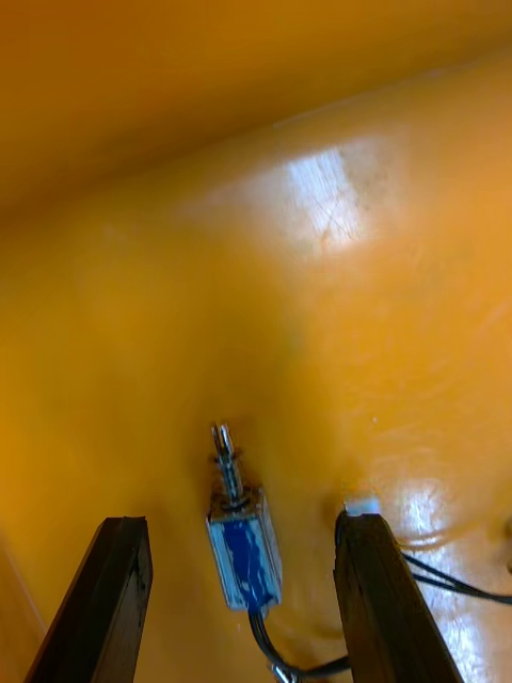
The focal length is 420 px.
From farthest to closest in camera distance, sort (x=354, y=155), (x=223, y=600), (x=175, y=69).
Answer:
1. (x=223, y=600)
2. (x=354, y=155)
3. (x=175, y=69)

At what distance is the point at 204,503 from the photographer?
0.398 feet

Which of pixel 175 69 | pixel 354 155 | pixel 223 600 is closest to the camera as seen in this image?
pixel 175 69

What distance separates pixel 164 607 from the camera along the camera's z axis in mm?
128

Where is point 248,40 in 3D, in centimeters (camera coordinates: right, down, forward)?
(0.0, -4.6, 6.6)

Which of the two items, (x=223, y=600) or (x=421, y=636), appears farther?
(x=223, y=600)

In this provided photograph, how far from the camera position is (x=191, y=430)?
0.117 metres

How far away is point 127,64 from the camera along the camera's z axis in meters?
0.062

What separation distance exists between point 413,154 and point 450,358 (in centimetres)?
5.4

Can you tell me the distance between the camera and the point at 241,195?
0.345ft

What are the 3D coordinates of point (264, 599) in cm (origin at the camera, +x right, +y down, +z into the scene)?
(0.5, 7.3, 11.3)

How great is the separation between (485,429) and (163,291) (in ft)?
0.316

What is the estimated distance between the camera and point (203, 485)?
0.120 metres

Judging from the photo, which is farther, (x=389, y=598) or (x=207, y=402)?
(x=207, y=402)

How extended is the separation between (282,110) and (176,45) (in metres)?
0.041

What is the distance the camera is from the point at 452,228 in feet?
0.347

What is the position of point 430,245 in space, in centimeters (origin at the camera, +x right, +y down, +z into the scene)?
(4.7, -2.2, 10.7)

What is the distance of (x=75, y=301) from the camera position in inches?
4.35

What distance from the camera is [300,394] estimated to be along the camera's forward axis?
0.115 m

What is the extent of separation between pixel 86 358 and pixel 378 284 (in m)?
0.080

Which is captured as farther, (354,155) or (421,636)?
(354,155)

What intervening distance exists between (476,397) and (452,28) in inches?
3.45

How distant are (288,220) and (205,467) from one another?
0.072 meters
